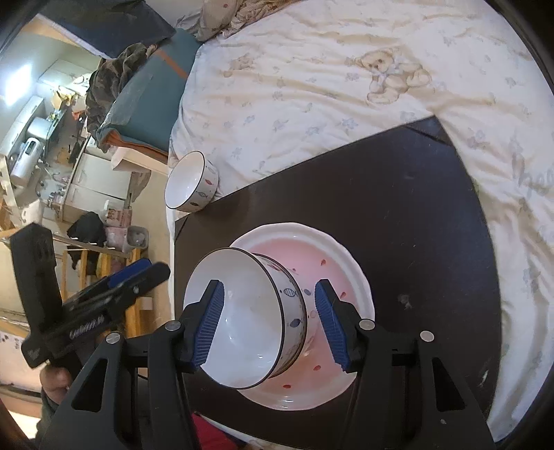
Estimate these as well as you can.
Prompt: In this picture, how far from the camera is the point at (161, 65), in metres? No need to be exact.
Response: 0.52 m from the camera.

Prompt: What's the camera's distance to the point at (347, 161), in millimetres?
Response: Around 238 mm.

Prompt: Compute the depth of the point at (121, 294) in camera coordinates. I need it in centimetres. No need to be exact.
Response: Looks like 13 cm.

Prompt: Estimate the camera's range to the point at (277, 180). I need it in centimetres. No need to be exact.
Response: About 29 cm.

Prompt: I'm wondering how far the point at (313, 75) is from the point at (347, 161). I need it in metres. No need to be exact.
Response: Estimated: 0.20 m.

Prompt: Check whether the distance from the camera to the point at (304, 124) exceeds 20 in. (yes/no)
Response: no

